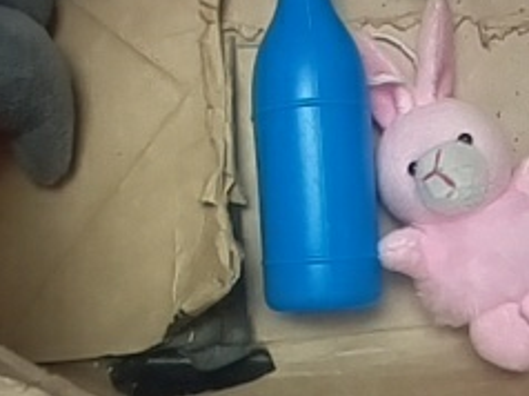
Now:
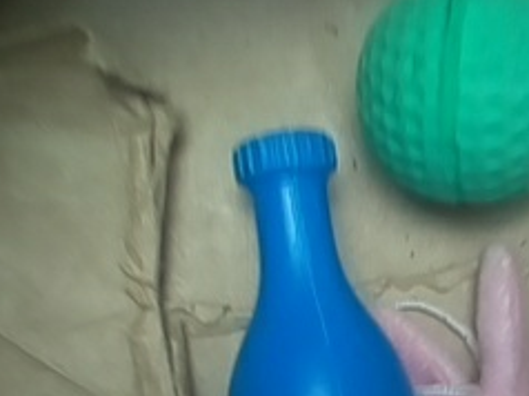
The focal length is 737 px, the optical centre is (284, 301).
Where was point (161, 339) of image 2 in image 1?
[218, 42]
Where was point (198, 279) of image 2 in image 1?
[245, 11]
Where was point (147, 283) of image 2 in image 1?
[212, 6]
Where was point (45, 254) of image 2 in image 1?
out of view
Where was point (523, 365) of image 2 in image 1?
[444, 72]
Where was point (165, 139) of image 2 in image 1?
out of view
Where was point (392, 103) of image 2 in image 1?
out of view
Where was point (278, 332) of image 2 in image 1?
[284, 26]
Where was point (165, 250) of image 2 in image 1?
out of view
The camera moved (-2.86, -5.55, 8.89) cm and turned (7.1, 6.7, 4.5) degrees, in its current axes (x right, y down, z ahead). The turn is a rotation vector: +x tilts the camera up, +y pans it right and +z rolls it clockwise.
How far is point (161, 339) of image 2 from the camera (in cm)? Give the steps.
Same point in image 1: (218, 42)
Lens distortion: small
With the camera's turn undone = (218, 42) rotated by (-7.1, -6.7, -4.5) degrees = (117, 146)
Parallax in y = 146 − 339 = -193 px
Pixels from centre = 146 − 301 = -155 px
Depth = (focal length × move down − pixels from centre × move ahead) ÷ parallax = (737 × (-5.55) − (-155) × 8.89) ÷ (-193) = (-4090.35 − (-1377.95)) ÷ (-193) = -2712.4 ÷ (-193) = 14.1 cm
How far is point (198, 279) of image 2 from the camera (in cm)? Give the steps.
Same point in image 1: (245, 11)
Lens distortion: small
With the camera's turn undone = (245, 11) rotated by (-7.1, -6.7, -4.5) degrees = (142, 116)
Parallax in y = 116 − 279 = -163 px
Pixels from centre = 116 − 301 = -185 px
Depth = (focal length × move down − pixels from centre × move ahead) ÷ parallax = (737 × (-5.55) − (-185) × 8.89) ÷ (-163) = (-4090.35 − (-1644.65)) ÷ (-163) = -2445.7 ÷ (-163) = 15.0 cm
